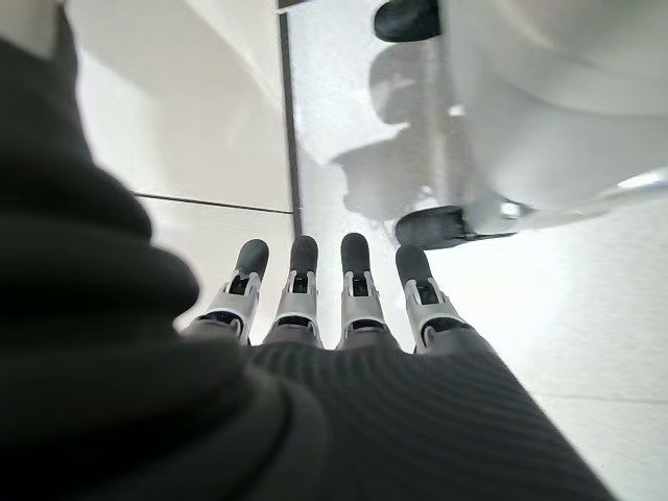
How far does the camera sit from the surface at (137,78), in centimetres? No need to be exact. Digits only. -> 25
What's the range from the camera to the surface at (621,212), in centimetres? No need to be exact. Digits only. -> 39
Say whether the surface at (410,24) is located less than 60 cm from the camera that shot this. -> yes
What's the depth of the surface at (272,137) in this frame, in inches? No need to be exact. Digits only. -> 17
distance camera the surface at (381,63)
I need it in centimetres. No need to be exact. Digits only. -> 49
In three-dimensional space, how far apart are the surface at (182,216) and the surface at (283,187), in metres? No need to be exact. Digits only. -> 0.20
